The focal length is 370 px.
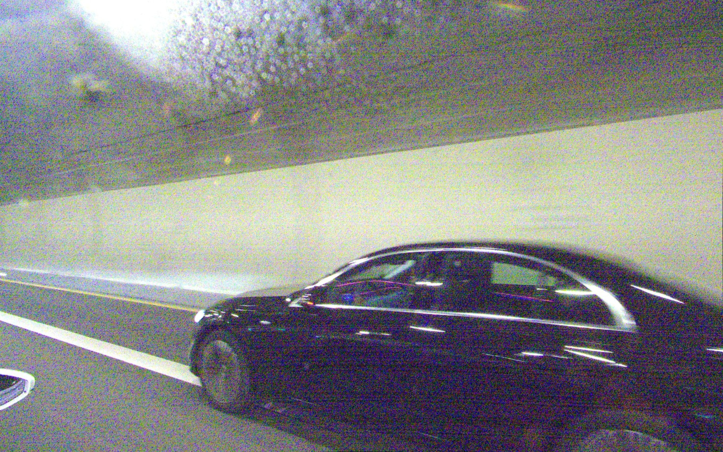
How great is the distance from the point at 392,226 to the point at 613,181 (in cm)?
369

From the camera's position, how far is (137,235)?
1229 centimetres

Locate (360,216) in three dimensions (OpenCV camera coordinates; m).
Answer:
(-0.04, -0.33, 7.71)

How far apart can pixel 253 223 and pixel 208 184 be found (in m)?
1.87

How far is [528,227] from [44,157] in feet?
54.8

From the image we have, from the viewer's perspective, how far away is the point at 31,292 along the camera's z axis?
1014cm

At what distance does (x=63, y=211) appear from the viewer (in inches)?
590

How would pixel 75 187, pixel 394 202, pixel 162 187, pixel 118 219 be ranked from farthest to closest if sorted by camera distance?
pixel 75 187, pixel 118 219, pixel 162 187, pixel 394 202

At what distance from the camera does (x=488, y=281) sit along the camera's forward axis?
2494mm

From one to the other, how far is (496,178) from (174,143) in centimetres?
841

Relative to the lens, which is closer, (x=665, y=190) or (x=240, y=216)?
(x=665, y=190)

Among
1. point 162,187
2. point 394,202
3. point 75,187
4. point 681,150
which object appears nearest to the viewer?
point 681,150

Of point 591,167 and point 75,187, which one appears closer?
point 591,167

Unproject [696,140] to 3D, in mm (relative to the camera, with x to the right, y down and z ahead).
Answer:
(4400, -1169, 4858)

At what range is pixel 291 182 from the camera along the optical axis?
855cm

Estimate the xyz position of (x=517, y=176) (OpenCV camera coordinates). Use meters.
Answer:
(2.54, -0.89, 6.04)

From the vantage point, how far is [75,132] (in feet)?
38.9

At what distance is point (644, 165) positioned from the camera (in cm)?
518

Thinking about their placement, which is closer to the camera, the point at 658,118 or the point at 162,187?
the point at 658,118

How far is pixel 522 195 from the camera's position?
6051mm

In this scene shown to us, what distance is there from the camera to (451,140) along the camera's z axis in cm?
641

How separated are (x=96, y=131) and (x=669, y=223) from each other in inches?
553

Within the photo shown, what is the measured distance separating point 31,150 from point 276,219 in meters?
11.7
